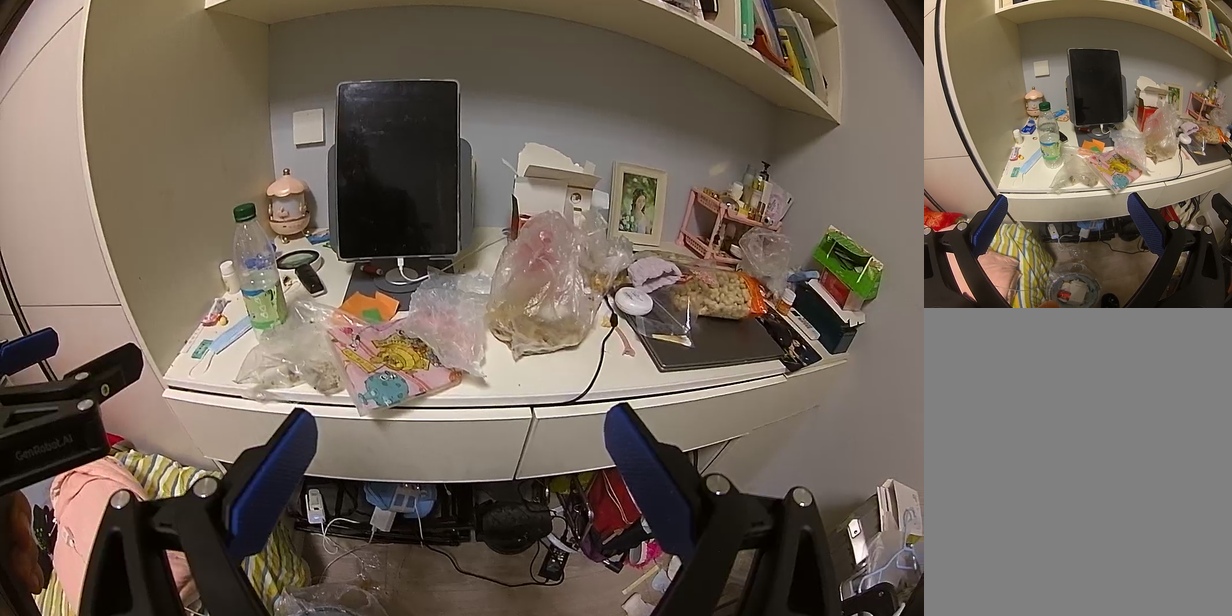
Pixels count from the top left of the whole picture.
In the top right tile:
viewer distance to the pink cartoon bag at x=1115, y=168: 44.8 cm
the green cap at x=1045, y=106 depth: 37.4 cm
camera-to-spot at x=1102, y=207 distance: 47.2 cm
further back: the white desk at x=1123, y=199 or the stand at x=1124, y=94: The stand
